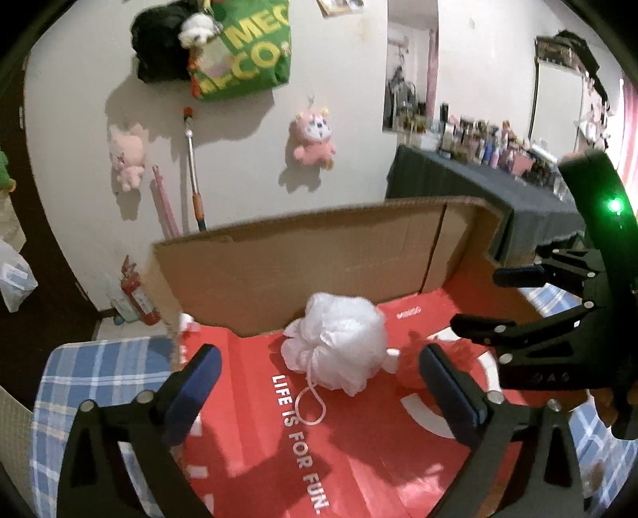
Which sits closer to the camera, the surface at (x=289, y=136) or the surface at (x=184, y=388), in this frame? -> surface at (x=184, y=388)
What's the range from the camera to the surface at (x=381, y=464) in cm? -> 16.0
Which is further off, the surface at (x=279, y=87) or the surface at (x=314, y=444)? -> surface at (x=279, y=87)
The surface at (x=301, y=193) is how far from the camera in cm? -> 106.2
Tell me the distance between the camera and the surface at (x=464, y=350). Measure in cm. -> 19.5
